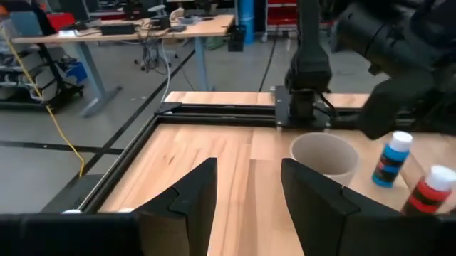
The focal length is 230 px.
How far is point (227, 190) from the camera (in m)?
0.412
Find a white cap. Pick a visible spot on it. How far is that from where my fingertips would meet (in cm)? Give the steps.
Where the fingertips would meet: pixel (251, 170), depth ≈ 11.0 cm
White cap: pixel (400, 144), depth ≈ 34.9 cm
Ahead = object depth − fingertip depth = 34.9 − 11.0 = 23.9 cm
Right of the fingertips ≈ 25.0 cm
Down from the fingertips ≈ 0.3 cm
Distance = √(ahead² + right² + down²) = √(23.9² + 25.0² + 0.3²) = 34.6 cm
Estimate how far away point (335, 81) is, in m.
2.681
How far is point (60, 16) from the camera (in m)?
1.981
